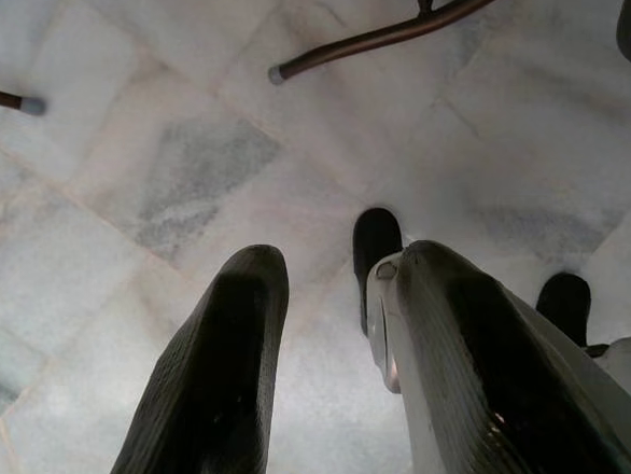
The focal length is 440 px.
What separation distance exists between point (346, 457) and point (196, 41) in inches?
26.82

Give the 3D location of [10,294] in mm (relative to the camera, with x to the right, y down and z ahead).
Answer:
(-491, 93, 687)

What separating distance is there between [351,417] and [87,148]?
0.588 meters

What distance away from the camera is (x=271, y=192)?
0.665 meters

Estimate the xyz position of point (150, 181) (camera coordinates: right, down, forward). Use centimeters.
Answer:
(-25.9, -8.7, 67.3)

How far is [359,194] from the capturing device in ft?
2.164

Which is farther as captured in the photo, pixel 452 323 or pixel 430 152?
pixel 430 152

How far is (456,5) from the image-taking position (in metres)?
0.474

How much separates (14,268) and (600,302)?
0.911 meters

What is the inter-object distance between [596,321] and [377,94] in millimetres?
473

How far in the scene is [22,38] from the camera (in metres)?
0.675

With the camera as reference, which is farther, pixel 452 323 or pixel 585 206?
pixel 585 206

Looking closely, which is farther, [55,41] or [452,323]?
[55,41]

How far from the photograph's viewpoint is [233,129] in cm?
66.4

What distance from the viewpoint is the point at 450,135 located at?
651 mm

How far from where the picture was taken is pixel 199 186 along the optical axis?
67.0 cm

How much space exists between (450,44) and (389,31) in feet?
0.483

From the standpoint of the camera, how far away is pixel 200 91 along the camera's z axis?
0.664 meters

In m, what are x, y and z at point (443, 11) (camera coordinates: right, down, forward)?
(0.145, -0.257, 0.488)

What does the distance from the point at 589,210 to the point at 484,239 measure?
0.163 metres

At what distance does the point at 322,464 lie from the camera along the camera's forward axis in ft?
2.203
